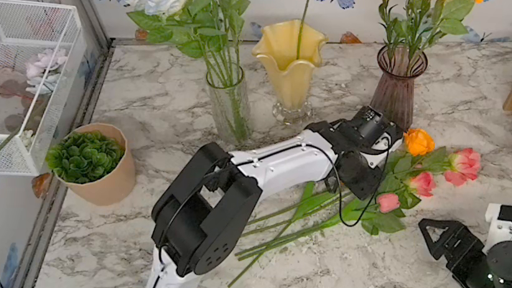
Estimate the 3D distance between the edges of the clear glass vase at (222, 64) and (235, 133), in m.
0.159
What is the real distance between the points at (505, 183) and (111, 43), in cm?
103.5
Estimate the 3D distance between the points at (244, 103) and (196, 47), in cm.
15.9
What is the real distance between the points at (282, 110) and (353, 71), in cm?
23.3
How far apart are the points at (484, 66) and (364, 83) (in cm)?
31.4
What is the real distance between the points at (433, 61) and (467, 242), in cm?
58.2
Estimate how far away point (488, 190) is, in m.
0.970
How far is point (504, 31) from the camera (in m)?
1.227
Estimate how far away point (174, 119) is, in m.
1.084
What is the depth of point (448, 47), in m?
1.232
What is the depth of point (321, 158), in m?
0.657
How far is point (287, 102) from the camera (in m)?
1.012
